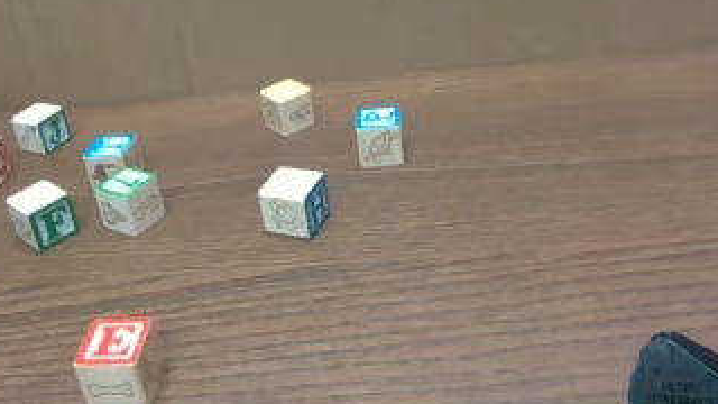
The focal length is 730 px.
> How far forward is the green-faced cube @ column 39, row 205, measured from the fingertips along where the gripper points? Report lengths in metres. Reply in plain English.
For the fingertips to be even with the green-faced cube @ column 39, row 205, the arm must advance 0.314 m.
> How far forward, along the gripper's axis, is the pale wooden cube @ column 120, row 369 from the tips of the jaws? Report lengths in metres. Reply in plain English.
In the gripper's forward direction, the gap from the tips to the pale wooden cube @ column 120, row 369 measures 0.172 m.
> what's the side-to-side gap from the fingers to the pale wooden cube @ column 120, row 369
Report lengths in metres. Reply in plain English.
Taken left-right from the claw, the pale wooden cube @ column 120, row 369 is located 0.075 m to the left.
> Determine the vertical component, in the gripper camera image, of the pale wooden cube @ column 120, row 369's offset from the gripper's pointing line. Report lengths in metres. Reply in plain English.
The gripper's vertical error to the pale wooden cube @ column 120, row 369, expressed in its own frame, is 0.172 m down.
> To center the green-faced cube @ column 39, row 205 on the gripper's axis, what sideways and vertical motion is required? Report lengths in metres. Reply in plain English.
To line the gripper up with the green-faced cube @ column 39, row 205 in its own frame, it should move 0.156 m to the left and 0.178 m down.
